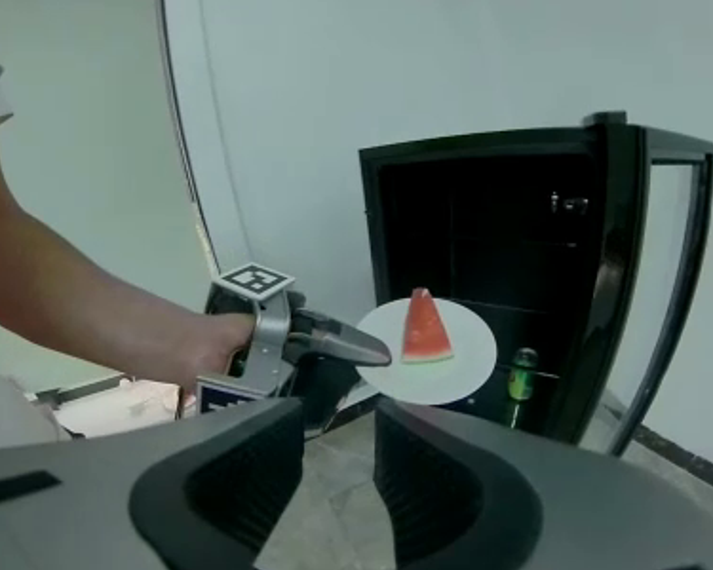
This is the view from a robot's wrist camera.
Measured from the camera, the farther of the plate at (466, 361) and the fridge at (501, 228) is the fridge.
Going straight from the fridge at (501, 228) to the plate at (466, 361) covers 43.6cm.
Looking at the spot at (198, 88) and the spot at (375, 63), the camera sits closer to the spot at (198, 88).
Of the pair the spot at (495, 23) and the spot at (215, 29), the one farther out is the spot at (495, 23).
